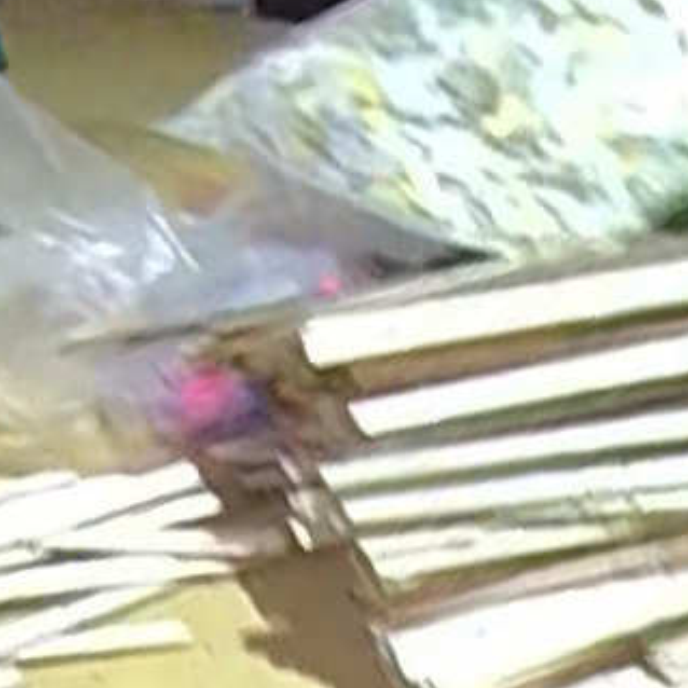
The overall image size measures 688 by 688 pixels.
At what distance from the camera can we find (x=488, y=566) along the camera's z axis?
1.806ft

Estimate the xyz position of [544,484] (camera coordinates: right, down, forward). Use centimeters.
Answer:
(7.5, 5.2, 56.1)

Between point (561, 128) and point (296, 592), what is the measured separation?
28.8 cm

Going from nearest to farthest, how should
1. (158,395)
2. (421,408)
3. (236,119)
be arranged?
(421,408) < (158,395) < (236,119)

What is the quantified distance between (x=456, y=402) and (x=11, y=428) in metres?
0.341

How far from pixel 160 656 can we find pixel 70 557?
0.249 feet

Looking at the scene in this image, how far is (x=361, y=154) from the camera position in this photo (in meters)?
0.744

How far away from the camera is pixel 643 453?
0.572m

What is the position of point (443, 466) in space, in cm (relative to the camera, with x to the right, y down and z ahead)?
(3.7, 4.6, 56.2)

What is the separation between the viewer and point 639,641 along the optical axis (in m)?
0.543

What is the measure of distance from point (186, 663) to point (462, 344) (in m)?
0.167

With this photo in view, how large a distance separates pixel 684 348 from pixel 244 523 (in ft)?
0.659

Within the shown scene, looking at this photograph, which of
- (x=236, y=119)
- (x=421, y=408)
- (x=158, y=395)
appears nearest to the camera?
(x=421, y=408)

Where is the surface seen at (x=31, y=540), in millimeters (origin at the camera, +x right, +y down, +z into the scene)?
(-135, 85, 645)

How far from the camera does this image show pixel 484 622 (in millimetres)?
547

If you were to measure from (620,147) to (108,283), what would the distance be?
26.0 centimetres

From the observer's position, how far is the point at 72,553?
25.09 inches

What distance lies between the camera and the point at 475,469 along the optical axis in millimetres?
560

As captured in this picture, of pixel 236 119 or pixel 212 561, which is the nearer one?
pixel 212 561

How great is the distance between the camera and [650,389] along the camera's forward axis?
59.5 centimetres

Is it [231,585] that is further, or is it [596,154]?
[596,154]

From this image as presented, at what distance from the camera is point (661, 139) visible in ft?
2.447
